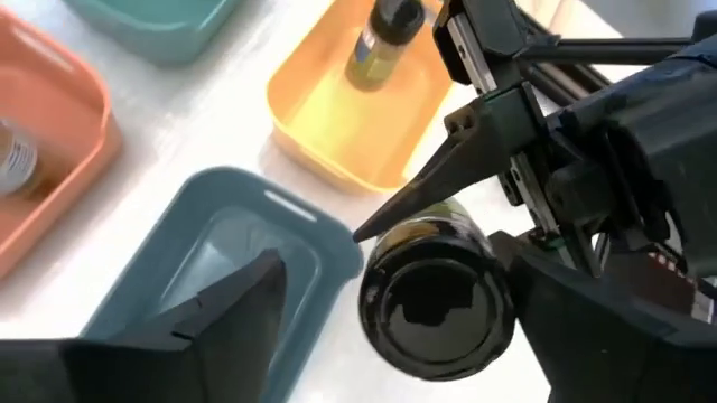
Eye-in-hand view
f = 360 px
width across the dark-lidded thyme jar at pixel x=437, y=314 (mm)	40
distance from camera to the dark-lidded thyme jar at pixel x=437, y=314 (mm)	95
the blue bin at pixel x=232, y=217 camera distance (mm)	323
